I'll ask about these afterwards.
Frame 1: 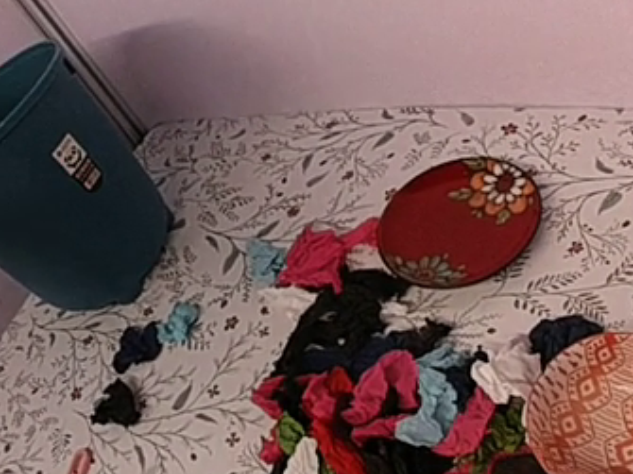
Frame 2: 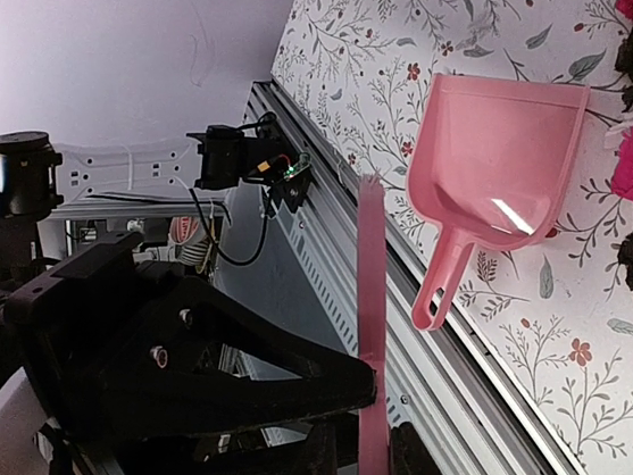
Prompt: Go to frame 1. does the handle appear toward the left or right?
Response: left

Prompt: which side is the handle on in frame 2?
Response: right

